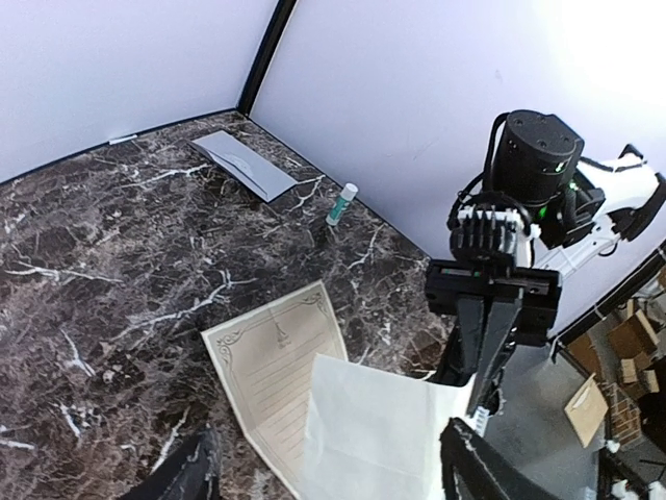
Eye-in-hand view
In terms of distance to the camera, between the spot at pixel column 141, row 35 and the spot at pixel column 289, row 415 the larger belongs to the spot at pixel column 141, row 35.
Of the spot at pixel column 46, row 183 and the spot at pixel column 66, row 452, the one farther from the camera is the spot at pixel column 46, row 183.
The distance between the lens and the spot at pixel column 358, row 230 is 711mm.
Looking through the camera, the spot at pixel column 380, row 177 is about 817mm away.
